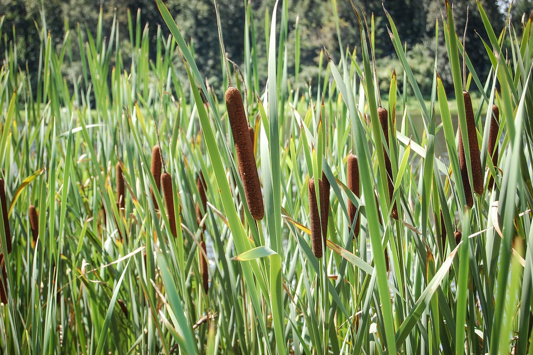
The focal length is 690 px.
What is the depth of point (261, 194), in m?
0.89
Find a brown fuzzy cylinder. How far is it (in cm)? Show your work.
Pixel: (245, 152)
Edges: (230, 86), (258, 220)
Apparent span = √((258 − 230)² + (220 − 86)²) = 137 px
True span ≈ 17.0 cm
Distance from the camera = focal length × true span ÷ apparent span = 690 × 17.0 ÷ 137 = 85.6 cm
